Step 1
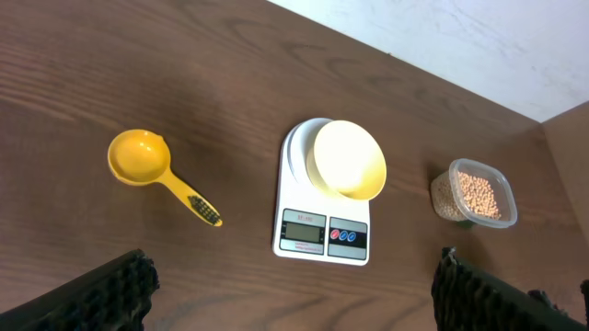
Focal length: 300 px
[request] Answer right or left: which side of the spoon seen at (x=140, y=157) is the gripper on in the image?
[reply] right
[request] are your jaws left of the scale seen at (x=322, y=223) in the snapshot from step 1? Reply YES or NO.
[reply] YES.
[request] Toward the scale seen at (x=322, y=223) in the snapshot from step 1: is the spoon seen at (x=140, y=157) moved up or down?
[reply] down
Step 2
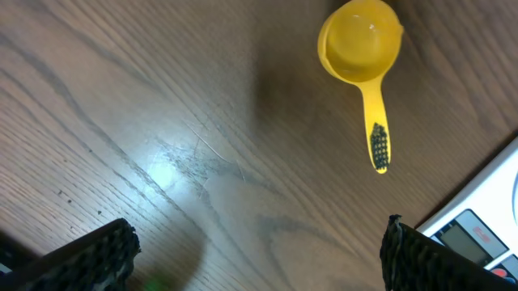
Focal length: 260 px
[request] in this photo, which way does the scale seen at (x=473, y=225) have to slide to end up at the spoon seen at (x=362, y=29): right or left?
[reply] left
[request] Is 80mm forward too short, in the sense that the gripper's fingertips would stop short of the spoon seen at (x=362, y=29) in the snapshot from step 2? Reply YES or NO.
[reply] YES.
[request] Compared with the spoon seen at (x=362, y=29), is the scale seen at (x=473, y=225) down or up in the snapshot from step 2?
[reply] down
